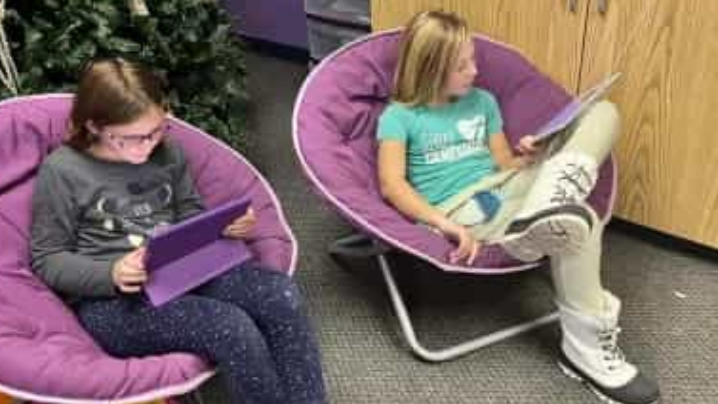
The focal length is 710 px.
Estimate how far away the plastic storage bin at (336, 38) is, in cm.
300.6
